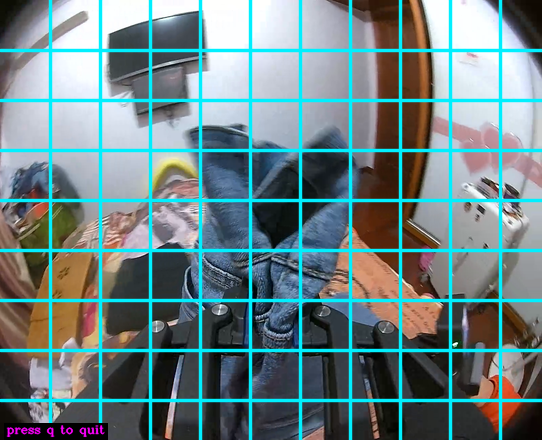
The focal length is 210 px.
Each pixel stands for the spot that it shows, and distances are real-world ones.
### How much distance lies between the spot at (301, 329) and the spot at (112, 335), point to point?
49.8 centimeters.

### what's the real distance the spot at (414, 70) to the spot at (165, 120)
211.7 centimeters.

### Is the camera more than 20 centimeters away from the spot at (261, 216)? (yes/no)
No.

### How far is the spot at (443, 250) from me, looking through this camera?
77.8 centimeters.

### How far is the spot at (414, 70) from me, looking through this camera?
114.4 centimeters.

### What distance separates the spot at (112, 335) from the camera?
31.1 centimeters.

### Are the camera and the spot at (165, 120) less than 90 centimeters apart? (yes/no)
No.

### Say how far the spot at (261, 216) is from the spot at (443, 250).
111.1 centimeters.

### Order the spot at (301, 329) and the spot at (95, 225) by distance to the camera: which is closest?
The spot at (301, 329).

